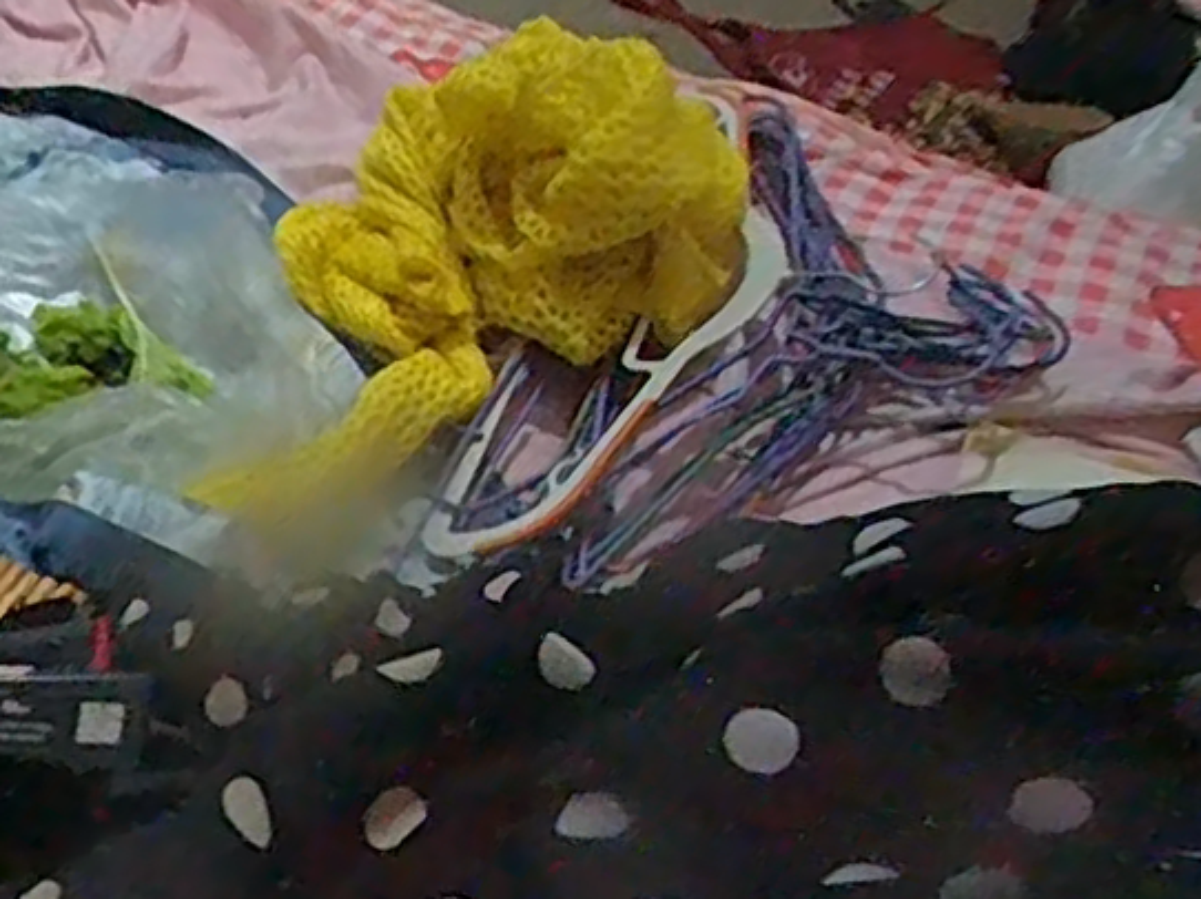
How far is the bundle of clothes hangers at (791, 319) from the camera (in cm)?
68.2
